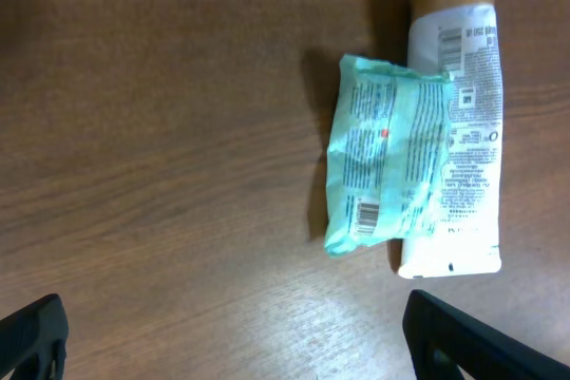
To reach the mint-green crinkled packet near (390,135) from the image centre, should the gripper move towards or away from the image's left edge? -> Away from.
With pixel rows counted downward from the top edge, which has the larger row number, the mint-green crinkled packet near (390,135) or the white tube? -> The mint-green crinkled packet.
